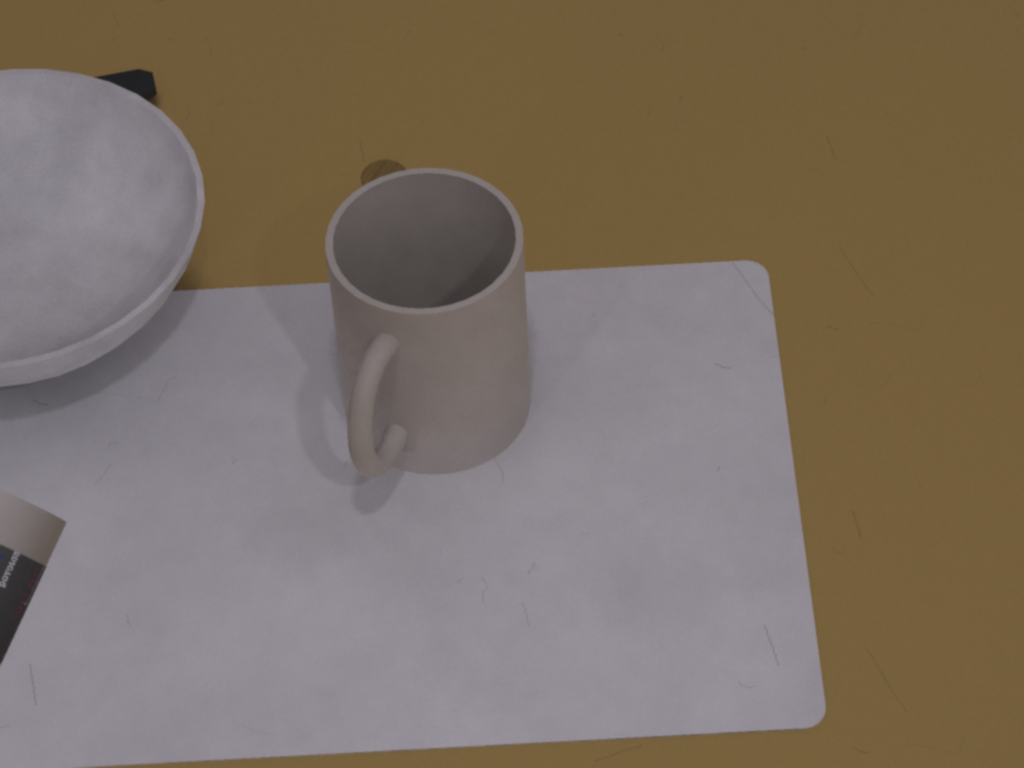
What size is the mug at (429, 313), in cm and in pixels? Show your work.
True size ≈ 12.8 cm
Endpoints: (419, 168), (440, 473)
Apparent size = sqrt((440 - 419)^2 + (473 - 168)^2) = 306 px
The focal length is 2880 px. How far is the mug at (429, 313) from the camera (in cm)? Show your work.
Depth = focal length * true size / apparent size = 2880 * 12.8 / 306 = 120.5 cm
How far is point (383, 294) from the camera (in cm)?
122.1
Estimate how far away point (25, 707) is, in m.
1.136
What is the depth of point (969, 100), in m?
1.335
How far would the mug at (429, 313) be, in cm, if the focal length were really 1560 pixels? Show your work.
Depth = focal length * true size / apparent size = 1560 * 12.8 / 306 = 65.3 cm
